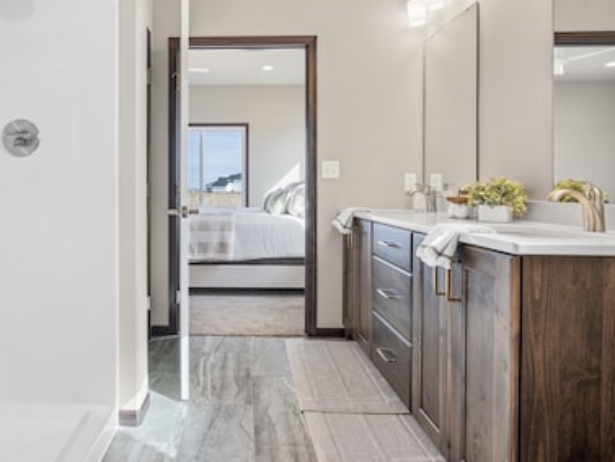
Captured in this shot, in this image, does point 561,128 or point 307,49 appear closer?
point 561,128

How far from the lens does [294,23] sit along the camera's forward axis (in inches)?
138

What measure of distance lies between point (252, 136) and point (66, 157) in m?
6.37

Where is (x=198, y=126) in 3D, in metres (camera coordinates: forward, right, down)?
(8.01, -1.69, -1.60)

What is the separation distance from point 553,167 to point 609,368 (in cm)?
102

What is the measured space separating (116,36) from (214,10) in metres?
1.67

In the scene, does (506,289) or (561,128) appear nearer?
(506,289)

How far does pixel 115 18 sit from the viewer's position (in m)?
1.92

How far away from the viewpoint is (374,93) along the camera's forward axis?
3.61 meters

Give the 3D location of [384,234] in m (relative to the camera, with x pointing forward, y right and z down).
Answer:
(2.76, 0.37, 0.01)

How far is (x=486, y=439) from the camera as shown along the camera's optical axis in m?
1.65

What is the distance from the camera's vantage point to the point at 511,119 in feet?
8.65

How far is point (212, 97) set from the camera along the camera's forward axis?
26.3 ft

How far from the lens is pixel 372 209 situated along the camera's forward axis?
3581 millimetres

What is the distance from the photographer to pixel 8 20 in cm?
184

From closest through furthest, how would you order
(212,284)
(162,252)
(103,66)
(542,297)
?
(542,297) → (103,66) → (162,252) → (212,284)

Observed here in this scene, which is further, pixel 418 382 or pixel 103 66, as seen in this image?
pixel 418 382

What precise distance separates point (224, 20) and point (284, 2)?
0.42 m

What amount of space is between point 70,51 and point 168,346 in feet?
6.44

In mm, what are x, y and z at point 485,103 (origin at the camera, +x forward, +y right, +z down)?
(2890, 891, -657)

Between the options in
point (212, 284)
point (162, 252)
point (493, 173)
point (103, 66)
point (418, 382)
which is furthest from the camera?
point (212, 284)

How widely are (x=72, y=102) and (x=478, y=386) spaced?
66.4 inches

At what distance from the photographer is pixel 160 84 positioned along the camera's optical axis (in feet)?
11.3
